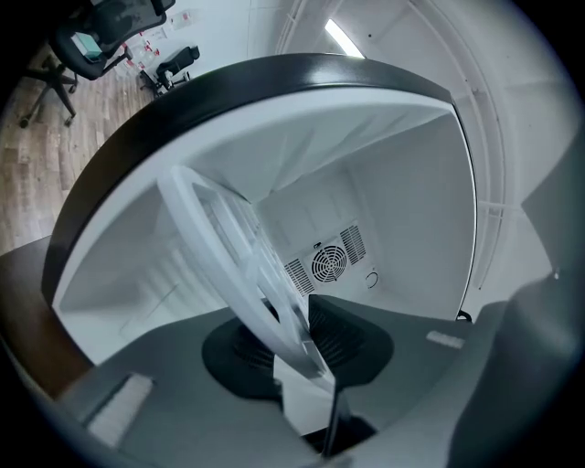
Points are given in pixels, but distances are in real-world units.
The estimated distance from the point at x=235, y=282 to the point at x=384, y=266 is 0.31m.
The distance of the point at x=342, y=228 from the point at x=417, y=220 is about 0.13m.
The point at x=235, y=282 lies at roughly 0.04m from the camera.
Relative to the camera, the point at x=417, y=220 sits at a depth of 0.18m.
The range from the camera to the point at x=270, y=229 is 0.23m.
